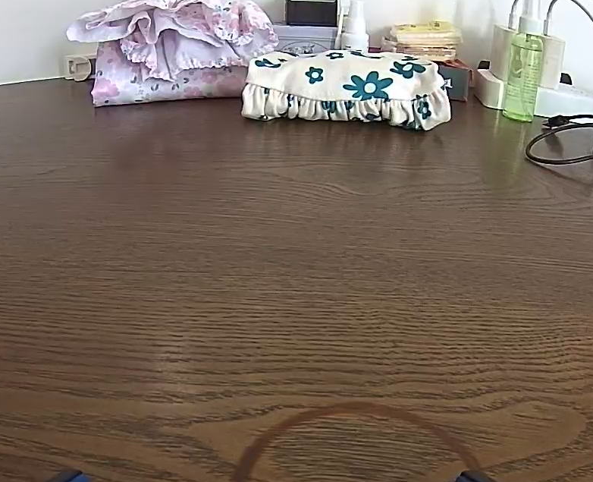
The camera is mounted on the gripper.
Is the point at (76, 285) more remote from the camera than the point at (534, 171)? Write 1 for yes and 0 for no.
0
Can you tell how far the point at (66, 458) is from the camera?
roughly 0.159 m
Please report the distance between the lens and the point at (293, 334).
roughly 0.219 m
